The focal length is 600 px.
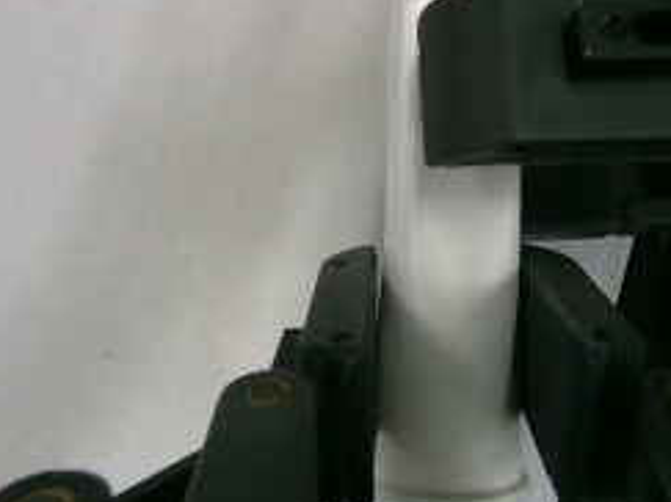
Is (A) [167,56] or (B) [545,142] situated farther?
(A) [167,56]

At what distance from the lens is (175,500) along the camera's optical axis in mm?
64

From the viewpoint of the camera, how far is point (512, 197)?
79 millimetres

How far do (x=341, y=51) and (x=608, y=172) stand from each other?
0.095 meters

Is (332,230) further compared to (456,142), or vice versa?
(332,230)

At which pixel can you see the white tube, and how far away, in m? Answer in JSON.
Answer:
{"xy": [451, 324], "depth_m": 0.078}

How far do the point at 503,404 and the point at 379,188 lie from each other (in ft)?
0.341

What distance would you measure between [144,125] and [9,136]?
0.031 meters

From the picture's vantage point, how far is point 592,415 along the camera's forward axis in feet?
0.197

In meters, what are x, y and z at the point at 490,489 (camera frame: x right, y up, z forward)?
(0.020, -0.032, 0.077)

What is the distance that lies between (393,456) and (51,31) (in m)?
0.137

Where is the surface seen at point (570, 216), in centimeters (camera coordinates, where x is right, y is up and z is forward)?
(3.8, 0.6, 9.5)

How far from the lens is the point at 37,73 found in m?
0.156

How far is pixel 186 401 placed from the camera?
16.2 cm

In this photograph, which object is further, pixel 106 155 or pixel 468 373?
pixel 106 155

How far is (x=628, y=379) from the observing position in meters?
0.059

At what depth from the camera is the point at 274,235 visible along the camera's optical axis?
0.550 ft

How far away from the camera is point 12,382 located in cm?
15.4
